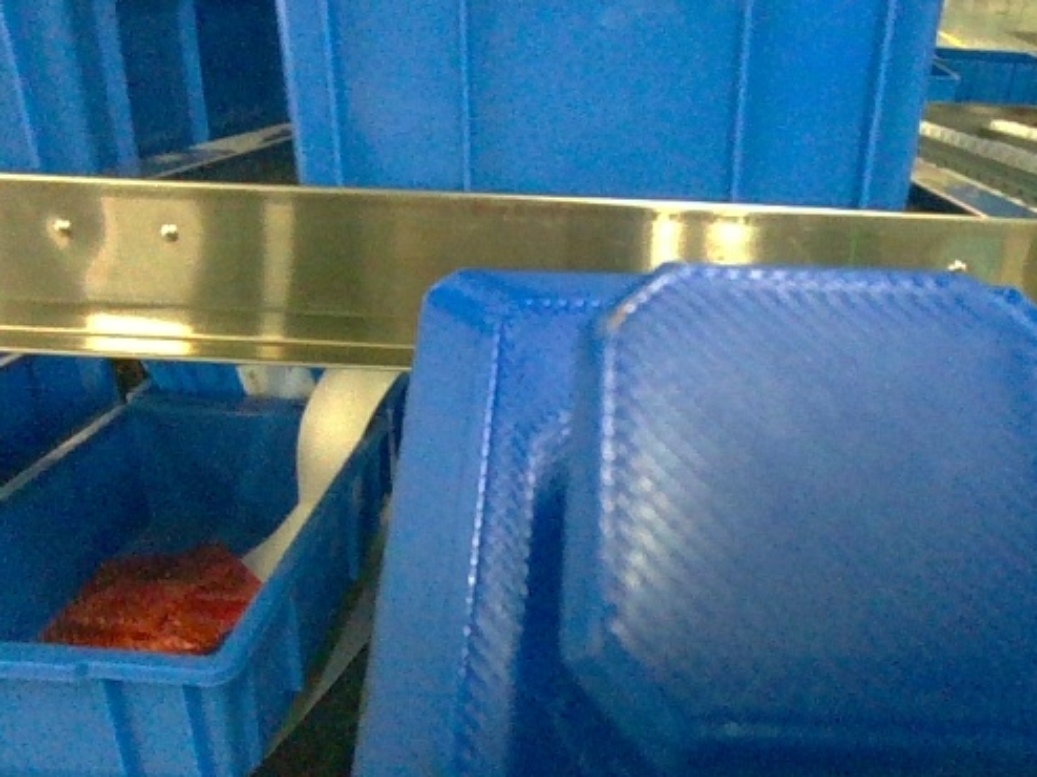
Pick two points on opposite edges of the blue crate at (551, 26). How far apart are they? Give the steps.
Physical span ≈ 30.7 cm
Opposite edges: (282, 15), (932, 43)
Span in pixels = √((932 - 282)² + (43 - 15)²) = 651 px
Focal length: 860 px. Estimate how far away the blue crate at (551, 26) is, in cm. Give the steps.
Distance = focal length × physical span / span in pixels = 860 × 30.7 / 651 = 40.6 cm
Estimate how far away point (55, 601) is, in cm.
94.7
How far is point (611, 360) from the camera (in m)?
0.066
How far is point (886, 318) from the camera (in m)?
0.071
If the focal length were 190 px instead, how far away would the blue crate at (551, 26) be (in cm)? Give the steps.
Distance = focal length × physical span / span in pixels = 190 × 30.7 / 651 = 9.0 cm
